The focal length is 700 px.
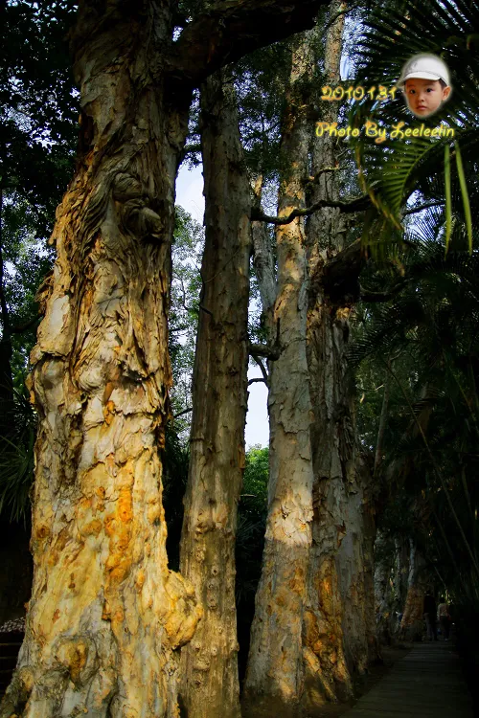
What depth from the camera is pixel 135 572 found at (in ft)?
10.6

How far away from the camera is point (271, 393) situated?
8.79 metres

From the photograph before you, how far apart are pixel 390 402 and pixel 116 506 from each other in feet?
49.9

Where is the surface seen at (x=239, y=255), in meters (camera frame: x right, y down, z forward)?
(0.00, -1.06, 7.13)

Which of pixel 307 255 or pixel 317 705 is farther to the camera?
pixel 307 255

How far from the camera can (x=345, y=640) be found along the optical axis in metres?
10.3

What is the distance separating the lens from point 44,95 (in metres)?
10.1

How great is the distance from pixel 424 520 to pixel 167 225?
18.3 metres

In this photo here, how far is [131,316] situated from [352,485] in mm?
7886

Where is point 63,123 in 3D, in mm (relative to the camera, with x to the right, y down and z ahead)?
(-2513, -3376, 9992)

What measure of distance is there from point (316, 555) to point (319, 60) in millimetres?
8652

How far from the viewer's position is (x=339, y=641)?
9.06 meters

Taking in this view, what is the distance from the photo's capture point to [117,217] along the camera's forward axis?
3.86 m

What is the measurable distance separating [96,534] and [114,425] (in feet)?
1.74

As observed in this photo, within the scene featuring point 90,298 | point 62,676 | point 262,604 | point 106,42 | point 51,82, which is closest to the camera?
point 62,676

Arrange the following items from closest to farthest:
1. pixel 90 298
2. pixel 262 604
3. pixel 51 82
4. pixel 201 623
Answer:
pixel 90 298 → pixel 201 623 → pixel 262 604 → pixel 51 82

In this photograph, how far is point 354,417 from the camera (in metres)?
11.1

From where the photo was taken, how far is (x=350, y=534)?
10.7 metres

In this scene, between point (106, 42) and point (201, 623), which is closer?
point (106, 42)

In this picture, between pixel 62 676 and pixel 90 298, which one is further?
pixel 90 298

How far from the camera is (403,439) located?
1312 centimetres

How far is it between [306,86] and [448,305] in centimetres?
374

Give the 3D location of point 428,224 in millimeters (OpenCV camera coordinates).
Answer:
(2521, -1793, 9312)
